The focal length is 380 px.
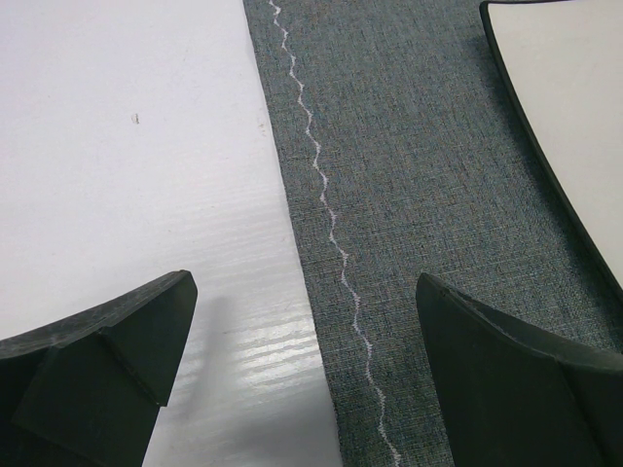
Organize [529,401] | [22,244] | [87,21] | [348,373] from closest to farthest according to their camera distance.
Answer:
[529,401] → [348,373] → [22,244] → [87,21]

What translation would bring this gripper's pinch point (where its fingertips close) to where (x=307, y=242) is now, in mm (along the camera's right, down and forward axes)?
(0, -13, 41)

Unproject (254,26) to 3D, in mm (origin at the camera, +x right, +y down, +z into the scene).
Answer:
(-39, -135, 243)

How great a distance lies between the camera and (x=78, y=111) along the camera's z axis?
0.221 m

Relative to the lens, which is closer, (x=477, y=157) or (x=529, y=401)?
(x=529, y=401)

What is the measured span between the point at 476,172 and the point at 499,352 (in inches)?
5.67

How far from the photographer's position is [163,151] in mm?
210

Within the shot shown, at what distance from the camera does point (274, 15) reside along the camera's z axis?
0.809ft

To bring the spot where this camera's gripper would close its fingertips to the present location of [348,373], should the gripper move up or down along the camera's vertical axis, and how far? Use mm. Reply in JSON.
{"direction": "down", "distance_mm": 44}

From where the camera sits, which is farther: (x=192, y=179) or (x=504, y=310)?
(x=192, y=179)

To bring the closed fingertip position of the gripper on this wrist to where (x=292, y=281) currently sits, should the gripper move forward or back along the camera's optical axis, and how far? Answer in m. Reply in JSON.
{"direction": "forward", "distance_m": 0.034}

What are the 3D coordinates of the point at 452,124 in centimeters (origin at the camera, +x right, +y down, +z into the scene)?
(7.7, -6.4, 21.5)

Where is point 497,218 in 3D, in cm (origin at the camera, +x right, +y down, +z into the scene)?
(9.4, -1.0, 19.5)

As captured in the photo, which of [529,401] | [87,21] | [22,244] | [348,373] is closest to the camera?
[529,401]

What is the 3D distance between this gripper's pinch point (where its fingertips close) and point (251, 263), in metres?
0.046

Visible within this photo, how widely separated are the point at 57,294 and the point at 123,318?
0.373 feet

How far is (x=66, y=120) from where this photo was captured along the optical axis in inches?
8.62

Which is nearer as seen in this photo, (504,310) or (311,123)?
(504,310)

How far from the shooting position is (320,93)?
0.732ft

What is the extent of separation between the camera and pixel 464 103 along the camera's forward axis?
22.0 centimetres

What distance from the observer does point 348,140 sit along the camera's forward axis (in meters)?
0.211

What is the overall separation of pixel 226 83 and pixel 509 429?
0.220 meters

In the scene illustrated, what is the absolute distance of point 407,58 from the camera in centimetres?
23.2

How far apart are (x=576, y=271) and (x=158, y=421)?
8.11 inches

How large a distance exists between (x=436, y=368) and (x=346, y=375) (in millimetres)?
53

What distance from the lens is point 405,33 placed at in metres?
0.240

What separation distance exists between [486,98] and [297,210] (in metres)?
0.131
